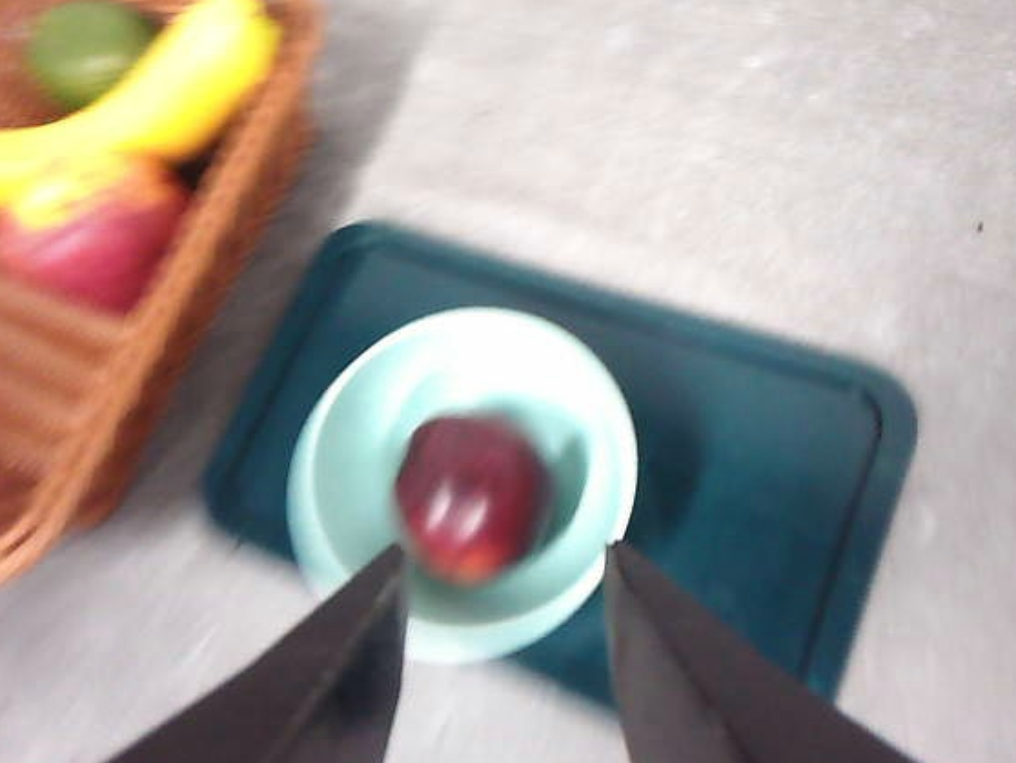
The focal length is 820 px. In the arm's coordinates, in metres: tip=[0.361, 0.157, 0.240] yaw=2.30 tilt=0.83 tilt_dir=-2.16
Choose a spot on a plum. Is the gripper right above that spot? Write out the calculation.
Plum: at (474, 488)
Where the gripper would land: (648, 677)
Error right in the image ~ -0.049 m
Error up in the image ~ 0.057 m
Image right, in the arm's axes = (cos(yaw), sin(yaw)) = (cos(2.30), sin(2.30)) = (-0.666, 0.746)
Image up, in the arm's axes = (-sin(yaw), cos(yaw)) = (-0.746, -0.666)
Move = error right * image right + error up * image up = -0.049 * (-0.666, 0.746) + 0.057 * (-0.746, -0.666) = (-0.010, -0.075) m
Goal = tip + move = (0.361, 0.157) + (-0.010, -0.075) = (0.351, 0.082) m
Length of the move = sqrt((-0.010)**2 + (-0.075)**2) = 0.076 m
Lined up (within 0.02 m)? 0.076 >= 0.02, so no
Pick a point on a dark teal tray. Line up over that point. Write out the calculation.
Dark teal tray: at (772, 443)
Where the gripper would land: (648, 677)
Error right in the image ~ 0.055 m
Error up in the image ~ 0.085 m
Image right, in the arm's axes = (cos(yaw), sin(yaw)) = (cos(2.30), sin(2.30)) = (-0.666, 0.746)
Image up, in the arm's axes = (-sin(yaw), cos(yaw)) = (-0.746, -0.666)
Move = error right * image right + error up * image up = 0.055 * (-0.666, 0.746) + 0.085 * (-0.746, -0.666) = (-0.100, -0.016) m
Goal = tip + move = (0.361, 0.157) + (-0.100, -0.016) = (0.261, 0.141) m
Length of the move = sqrt((-0.100)**2 + (-0.016)**2) = 0.101 m
Lined up before the move (within 0.02 m)? 0.101 >= 0.02, so no
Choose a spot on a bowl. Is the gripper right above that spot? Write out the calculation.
Bowl: at (461, 361)
Where the gripper would land: (648, 677)
Error right in the image ~ -0.060 m
Error up in the image ~ 0.114 m
Image right, in the arm's axes = (cos(yaw), sin(yaw)) = (cos(2.30), sin(2.30)) = (-0.666, 0.746)
Image up, in the arm's axes = (-sin(yaw), cos(yaw)) = (-0.746, -0.666)
Move = error right * image right + error up * image up = -0.060 * (-0.666, 0.746) + 0.114 * (-0.746, -0.666) = (-0.045, -0.121) m
Goal = tip + move = (0.361, 0.157) + (-0.045, -0.121) = (0.316, 0.036) m
Length of the move = sqrt((-0.045)**2 + (-0.121)**2) = 0.129 m
Lined up (within 0.02 m)? 0.129 >= 0.02, so no
